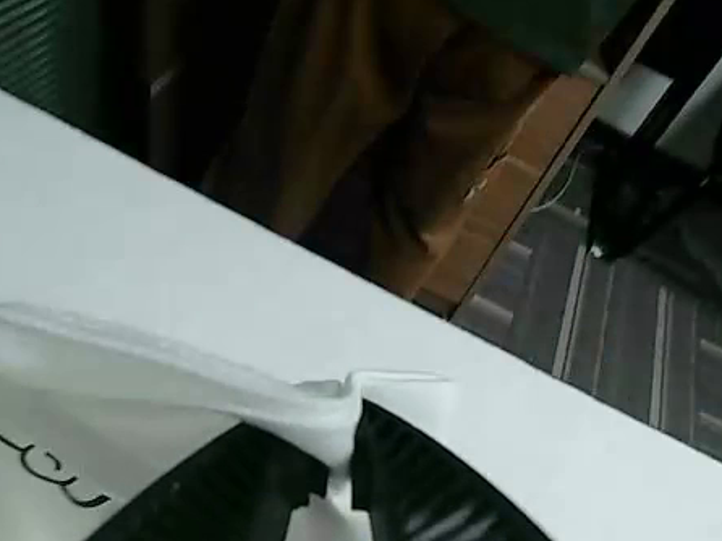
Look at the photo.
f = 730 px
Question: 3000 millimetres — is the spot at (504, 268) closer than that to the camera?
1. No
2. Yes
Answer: 2

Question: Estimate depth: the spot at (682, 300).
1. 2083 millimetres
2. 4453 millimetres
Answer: 1

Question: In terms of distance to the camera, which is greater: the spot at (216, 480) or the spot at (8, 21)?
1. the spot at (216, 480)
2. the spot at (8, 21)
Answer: 2

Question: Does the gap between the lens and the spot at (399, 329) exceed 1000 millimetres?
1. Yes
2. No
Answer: 2

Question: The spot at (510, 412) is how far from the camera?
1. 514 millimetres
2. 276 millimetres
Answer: 1

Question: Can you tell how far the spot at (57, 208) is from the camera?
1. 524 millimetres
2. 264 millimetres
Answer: 1

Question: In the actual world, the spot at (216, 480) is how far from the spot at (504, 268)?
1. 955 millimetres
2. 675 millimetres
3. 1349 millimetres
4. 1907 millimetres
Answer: 4

